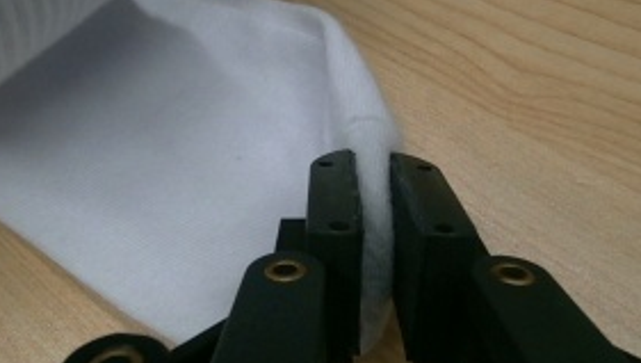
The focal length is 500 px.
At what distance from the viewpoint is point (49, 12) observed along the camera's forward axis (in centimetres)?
11.0

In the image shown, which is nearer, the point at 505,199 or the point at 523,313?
the point at 523,313

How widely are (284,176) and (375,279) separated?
35 millimetres

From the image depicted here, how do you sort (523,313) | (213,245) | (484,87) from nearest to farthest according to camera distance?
(523,313) < (213,245) < (484,87)

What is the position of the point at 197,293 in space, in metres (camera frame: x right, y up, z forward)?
(-0.024, -0.022, 0.098)

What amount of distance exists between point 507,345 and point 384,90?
0.087m

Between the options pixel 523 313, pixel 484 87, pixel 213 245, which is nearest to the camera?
pixel 523 313

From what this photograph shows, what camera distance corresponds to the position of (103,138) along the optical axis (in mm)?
127

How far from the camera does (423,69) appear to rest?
139 mm

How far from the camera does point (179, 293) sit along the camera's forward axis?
0.323 ft

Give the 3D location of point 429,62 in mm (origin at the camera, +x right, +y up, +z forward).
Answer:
(31, 34, 140)

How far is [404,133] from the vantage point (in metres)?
0.124

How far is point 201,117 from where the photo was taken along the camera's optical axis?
13.0cm

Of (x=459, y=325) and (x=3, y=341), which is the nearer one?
(x=459, y=325)

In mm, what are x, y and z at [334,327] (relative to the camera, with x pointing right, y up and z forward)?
(2, -22, 77)

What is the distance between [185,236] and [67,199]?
3.2 centimetres

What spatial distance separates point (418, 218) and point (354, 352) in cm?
2.4

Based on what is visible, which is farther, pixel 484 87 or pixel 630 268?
pixel 484 87

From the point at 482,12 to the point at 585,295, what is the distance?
0.087m

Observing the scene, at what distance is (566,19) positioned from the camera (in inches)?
5.61

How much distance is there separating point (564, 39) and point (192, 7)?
112mm

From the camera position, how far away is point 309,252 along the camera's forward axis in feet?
0.245

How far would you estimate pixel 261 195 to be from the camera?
11.0 cm
